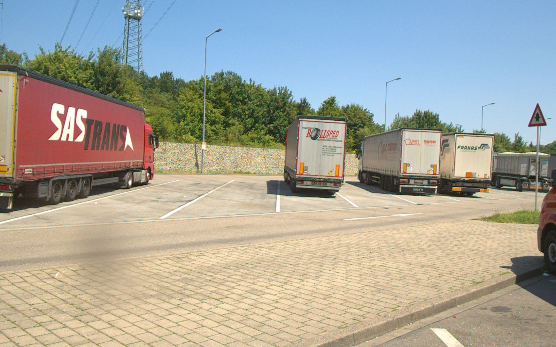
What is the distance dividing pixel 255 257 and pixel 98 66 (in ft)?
133

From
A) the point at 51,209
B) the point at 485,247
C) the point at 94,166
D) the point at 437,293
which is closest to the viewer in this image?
the point at 437,293

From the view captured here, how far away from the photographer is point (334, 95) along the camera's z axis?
6977cm

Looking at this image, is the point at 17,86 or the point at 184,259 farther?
the point at 17,86

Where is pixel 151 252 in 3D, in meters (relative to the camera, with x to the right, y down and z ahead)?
(-2.24, 1.34, 9.19)

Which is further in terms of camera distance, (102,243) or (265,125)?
(265,125)

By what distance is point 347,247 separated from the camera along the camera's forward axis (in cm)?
932

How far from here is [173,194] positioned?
24.4 metres

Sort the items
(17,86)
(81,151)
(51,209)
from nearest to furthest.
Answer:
(17,86) → (51,209) → (81,151)

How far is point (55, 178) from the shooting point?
17504 millimetres

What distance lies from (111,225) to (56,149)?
5126mm

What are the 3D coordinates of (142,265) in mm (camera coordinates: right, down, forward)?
(-1892, 1220, 7242)

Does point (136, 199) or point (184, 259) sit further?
point (136, 199)

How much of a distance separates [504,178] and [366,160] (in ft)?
50.3

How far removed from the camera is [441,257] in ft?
28.8

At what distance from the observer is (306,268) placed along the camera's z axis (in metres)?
7.38

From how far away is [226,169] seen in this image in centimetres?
5065

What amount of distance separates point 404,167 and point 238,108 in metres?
28.2

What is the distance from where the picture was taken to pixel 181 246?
984 cm

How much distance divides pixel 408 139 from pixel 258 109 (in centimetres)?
2832

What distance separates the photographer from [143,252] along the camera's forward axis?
9.13 meters

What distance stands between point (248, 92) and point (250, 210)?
40034 millimetres

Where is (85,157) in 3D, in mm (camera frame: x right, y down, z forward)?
(-7379, -594, 19965)
